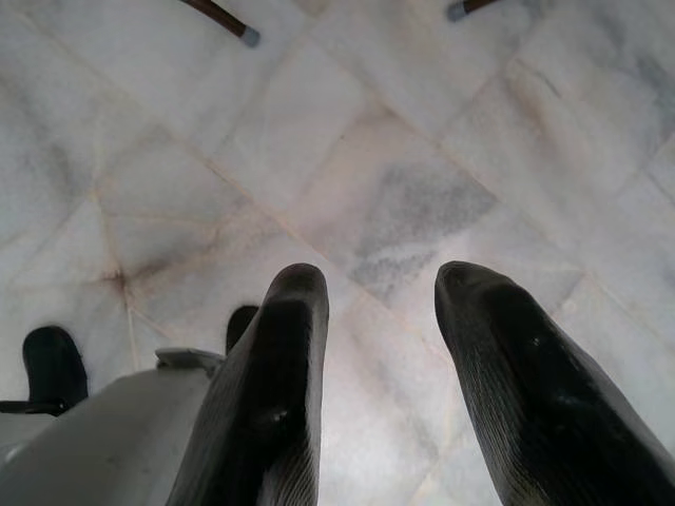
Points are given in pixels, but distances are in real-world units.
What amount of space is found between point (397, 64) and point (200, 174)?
1.192 feet

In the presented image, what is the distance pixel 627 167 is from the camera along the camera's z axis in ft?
2.334

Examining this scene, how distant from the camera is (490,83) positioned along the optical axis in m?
0.706

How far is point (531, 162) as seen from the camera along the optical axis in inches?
27.55

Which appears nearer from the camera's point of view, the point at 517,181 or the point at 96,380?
the point at 96,380

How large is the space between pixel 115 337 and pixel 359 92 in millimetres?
536

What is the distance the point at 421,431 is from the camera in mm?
656

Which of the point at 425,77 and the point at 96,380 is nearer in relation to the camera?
the point at 96,380

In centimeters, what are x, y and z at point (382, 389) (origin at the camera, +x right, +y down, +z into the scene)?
(6.6, 21.5, 65.7)

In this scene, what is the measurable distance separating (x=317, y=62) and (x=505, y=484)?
710mm

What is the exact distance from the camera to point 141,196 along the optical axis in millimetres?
657

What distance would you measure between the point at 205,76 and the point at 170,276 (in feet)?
1.056

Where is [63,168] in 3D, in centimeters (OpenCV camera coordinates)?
(-42.6, -12.7, 65.5)

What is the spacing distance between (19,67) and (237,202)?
40.3cm

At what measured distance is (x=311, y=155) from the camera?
0.677 meters

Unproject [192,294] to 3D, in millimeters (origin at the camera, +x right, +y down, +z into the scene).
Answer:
(-223, 68, 648)

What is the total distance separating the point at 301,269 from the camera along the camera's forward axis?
0.315 ft

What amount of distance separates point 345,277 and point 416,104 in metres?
0.304

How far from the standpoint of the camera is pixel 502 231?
2.256ft

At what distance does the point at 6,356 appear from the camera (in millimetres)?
628
